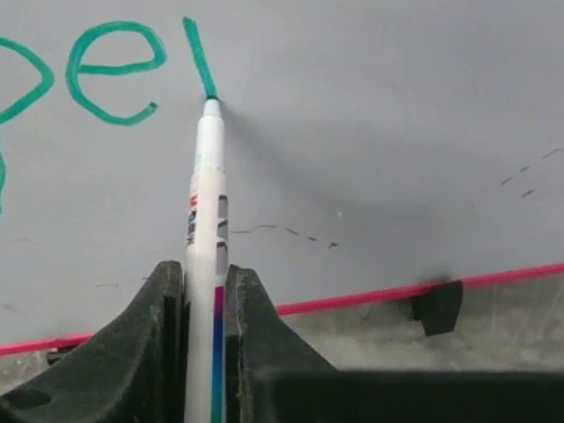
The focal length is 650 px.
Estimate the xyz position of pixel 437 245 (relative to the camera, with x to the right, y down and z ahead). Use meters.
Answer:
(0.062, 0.014, 0.264)

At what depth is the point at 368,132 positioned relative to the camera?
214 millimetres

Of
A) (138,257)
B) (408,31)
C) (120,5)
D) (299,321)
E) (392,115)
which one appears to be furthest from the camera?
(299,321)

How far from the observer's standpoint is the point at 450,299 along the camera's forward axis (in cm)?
28.2

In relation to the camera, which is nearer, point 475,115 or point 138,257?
point 475,115

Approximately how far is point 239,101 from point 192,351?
0.304ft

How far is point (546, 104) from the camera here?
0.718ft

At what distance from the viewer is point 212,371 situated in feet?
0.397

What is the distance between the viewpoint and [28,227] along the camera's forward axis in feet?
0.707

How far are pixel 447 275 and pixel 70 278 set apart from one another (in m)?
0.155

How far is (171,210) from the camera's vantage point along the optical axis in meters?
0.222

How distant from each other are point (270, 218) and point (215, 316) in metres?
0.106

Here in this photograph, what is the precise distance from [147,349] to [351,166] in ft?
0.454

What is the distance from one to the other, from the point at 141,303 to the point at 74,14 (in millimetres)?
85

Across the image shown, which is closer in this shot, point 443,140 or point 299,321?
point 443,140

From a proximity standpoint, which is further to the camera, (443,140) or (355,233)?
(355,233)

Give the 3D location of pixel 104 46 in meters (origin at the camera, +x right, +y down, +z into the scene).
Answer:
(-0.049, -0.045, 0.173)

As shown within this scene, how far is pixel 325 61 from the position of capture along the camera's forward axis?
0.190 metres

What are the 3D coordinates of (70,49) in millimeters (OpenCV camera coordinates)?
(-58, -44, 171)

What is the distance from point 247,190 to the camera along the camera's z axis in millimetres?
222

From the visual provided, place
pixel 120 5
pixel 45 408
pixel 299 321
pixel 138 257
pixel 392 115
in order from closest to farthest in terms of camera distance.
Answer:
pixel 45 408
pixel 120 5
pixel 392 115
pixel 138 257
pixel 299 321

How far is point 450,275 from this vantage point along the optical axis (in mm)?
280
